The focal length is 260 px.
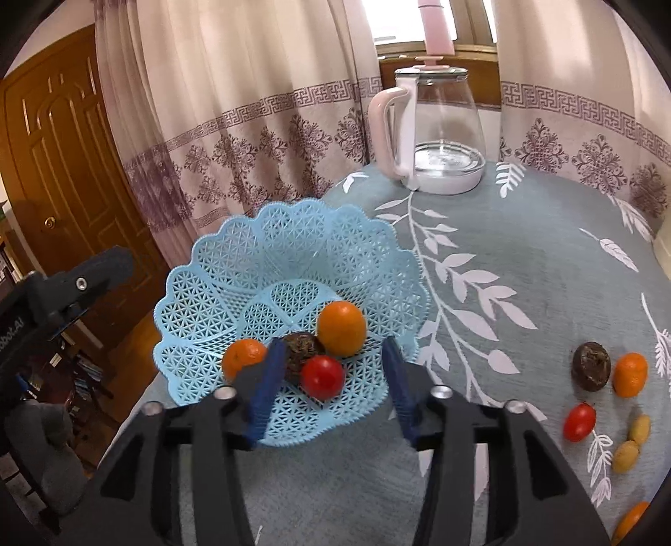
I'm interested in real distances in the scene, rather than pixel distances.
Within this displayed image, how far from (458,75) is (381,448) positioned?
41.3 cm

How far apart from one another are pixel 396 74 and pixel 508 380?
1.272 ft

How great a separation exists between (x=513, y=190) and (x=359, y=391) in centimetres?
37.6

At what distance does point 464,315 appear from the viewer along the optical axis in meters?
0.20

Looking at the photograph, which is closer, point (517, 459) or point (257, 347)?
point (517, 459)

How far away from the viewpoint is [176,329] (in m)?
0.19

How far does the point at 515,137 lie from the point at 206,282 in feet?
1.83

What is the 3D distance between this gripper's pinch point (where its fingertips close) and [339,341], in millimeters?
47

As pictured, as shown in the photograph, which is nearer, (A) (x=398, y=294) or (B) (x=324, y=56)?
(A) (x=398, y=294)

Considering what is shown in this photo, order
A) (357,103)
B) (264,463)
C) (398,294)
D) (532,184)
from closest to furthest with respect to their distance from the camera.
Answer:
(264,463), (398,294), (532,184), (357,103)

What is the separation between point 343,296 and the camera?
240 mm

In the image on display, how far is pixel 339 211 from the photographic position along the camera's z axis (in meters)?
0.24

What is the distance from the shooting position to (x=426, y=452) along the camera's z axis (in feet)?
0.43

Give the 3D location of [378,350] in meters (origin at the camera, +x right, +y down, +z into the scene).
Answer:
(0.033, 0.054, 0.184)

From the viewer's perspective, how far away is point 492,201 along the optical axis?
1.011 feet

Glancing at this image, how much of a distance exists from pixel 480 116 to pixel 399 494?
633 mm

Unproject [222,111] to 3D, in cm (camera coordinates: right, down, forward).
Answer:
(-31.6, -47.2, 57.6)

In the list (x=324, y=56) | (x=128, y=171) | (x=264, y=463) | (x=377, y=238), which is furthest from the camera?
(x=128, y=171)

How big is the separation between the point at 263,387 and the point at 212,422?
0.087ft

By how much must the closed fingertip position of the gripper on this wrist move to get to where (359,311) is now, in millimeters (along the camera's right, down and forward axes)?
(17, -12, 54)

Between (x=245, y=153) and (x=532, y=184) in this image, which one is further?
(x=245, y=153)

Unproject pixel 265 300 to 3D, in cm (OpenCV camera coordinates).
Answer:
(-6.6, 2.3, 24.4)

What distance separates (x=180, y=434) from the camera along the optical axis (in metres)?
0.06

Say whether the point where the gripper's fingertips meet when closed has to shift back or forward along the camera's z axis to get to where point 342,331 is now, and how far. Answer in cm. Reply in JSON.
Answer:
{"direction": "forward", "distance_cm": 4.6}

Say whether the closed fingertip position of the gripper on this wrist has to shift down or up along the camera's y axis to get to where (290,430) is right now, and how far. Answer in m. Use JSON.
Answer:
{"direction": "down", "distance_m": 0.056}

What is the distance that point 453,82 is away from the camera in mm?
246

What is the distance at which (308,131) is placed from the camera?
58.0 centimetres
